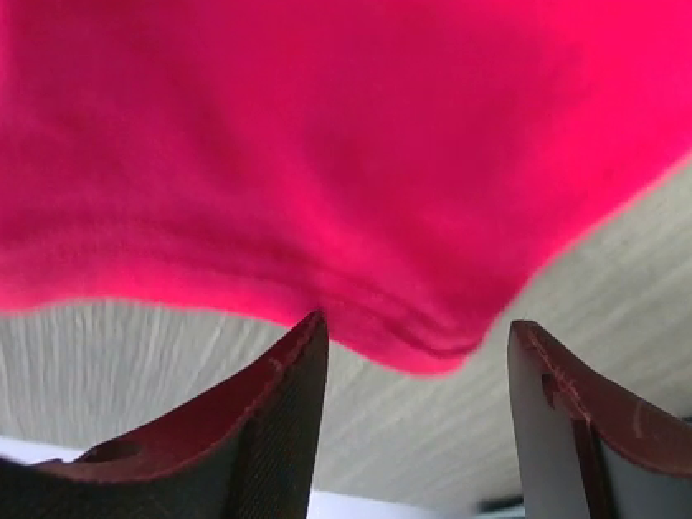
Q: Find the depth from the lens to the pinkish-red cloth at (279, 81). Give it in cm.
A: 10.6 cm
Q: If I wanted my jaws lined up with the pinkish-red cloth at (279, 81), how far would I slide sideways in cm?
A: left by 2.2 cm
